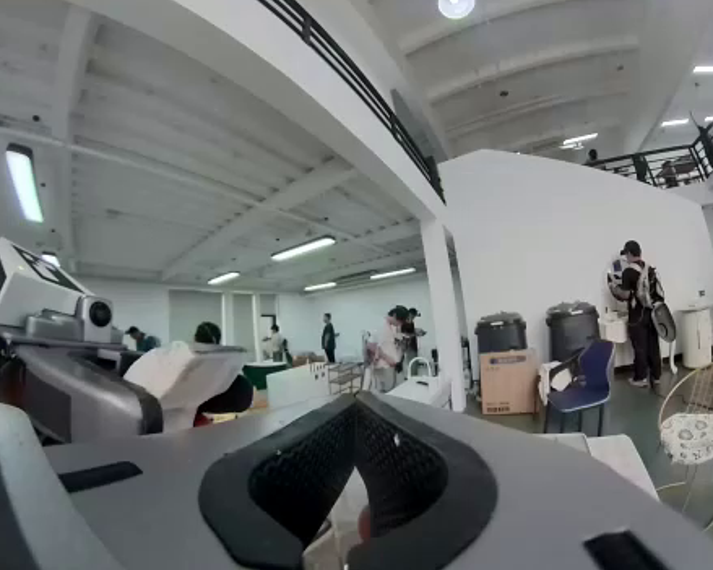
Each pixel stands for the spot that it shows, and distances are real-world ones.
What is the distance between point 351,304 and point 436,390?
442.6 cm

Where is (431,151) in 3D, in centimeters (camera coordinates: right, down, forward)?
(166.1, -293.3, 488.6)

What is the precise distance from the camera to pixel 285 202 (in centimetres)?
212.5

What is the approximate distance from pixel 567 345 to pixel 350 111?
111.24 inches

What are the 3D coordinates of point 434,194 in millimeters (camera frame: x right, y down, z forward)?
(943, -1092, 2778)

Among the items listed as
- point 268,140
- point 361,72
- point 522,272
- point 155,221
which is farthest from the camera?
point 522,272

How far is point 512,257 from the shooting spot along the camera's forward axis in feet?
9.666

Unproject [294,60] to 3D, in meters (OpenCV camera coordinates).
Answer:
(-0.298, -1.089, 0.914)

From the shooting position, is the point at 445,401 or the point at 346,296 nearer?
the point at 445,401

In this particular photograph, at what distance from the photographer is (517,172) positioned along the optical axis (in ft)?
9.653

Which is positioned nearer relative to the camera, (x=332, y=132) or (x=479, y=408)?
(x=332, y=132)

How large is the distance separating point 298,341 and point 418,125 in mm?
5681

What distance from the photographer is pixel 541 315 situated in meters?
2.694

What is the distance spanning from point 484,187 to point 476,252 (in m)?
0.978

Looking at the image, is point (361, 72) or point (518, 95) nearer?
point (361, 72)

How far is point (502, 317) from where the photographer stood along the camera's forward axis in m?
2.495

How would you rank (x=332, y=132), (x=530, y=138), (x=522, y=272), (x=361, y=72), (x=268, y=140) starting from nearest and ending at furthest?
1. (x=332, y=132)
2. (x=268, y=140)
3. (x=361, y=72)
4. (x=522, y=272)
5. (x=530, y=138)

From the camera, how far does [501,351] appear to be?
7.638ft

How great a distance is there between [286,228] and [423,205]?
1.722 metres

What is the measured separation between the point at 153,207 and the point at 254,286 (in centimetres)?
386.8

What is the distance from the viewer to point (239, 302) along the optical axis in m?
5.790

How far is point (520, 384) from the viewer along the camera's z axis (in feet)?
6.895

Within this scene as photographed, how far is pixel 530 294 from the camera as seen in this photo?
2.793 meters
